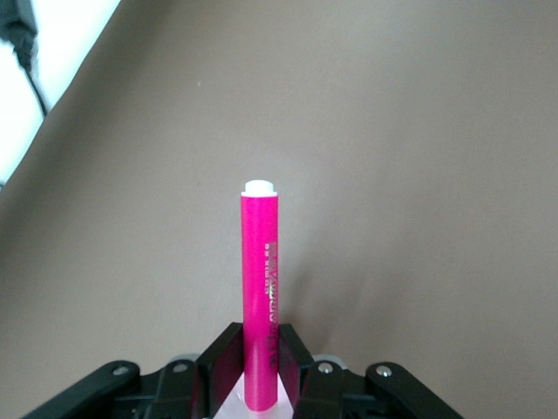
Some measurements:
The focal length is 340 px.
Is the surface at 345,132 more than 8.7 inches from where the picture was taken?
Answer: yes
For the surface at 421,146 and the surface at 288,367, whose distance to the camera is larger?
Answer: the surface at 421,146
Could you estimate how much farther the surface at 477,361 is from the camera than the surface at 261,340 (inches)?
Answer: approximately 7.7 inches
